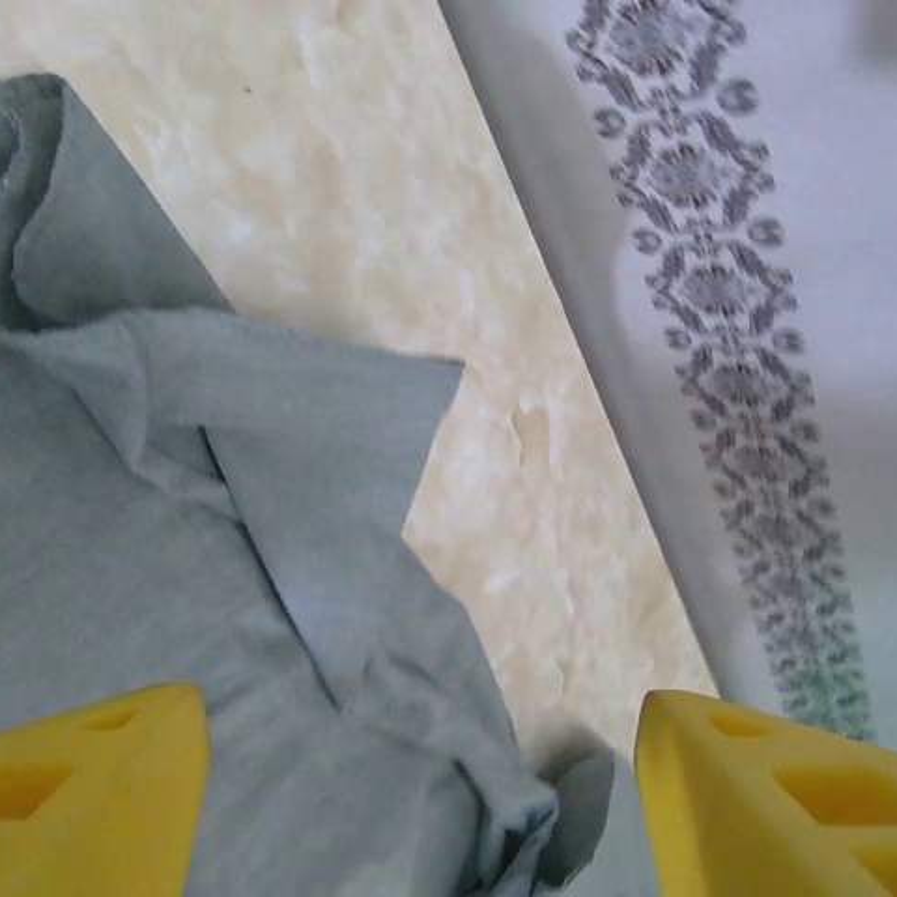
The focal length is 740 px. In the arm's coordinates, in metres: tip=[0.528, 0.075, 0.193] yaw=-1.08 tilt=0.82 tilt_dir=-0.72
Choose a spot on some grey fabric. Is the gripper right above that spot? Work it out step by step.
Grey fabric: at (107, 484)
Going straight down, the gripper lands at: (2, 486)
Error right in the image ≈ 0.031 m
Error up in the image ≈ -0.004 m
Image right, in the arm's axes = (cos(yaw), sin(yaw)) = (cos(-1.08), sin(-1.08)) = (0.471, -0.882)
Image up, in the arm's axes = (-sin(yaw), cos(yaw)) = (0.882, 0.471)
Move = error right × image right + error up × image up = 0.031 × (0.471, -0.882) + (-0.004) × (0.882, 0.471) = (0.011, -0.029) m
Goal = tip + move = (0.528, 0.075) + (0.011, -0.029) = (0.539, 0.046) m
Length of the move = √(0.011² + (-0.029)²) = 0.031 m
Lined up (within 0.02 m)? 0.031 ≥ 0.02, so no
